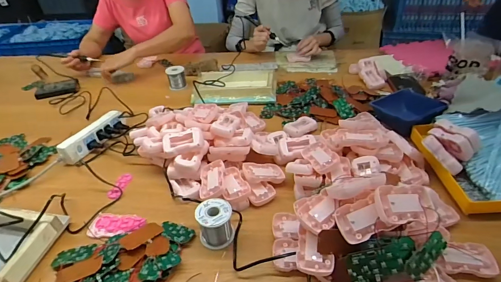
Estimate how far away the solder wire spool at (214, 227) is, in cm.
54.7
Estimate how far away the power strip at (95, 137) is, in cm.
80.9
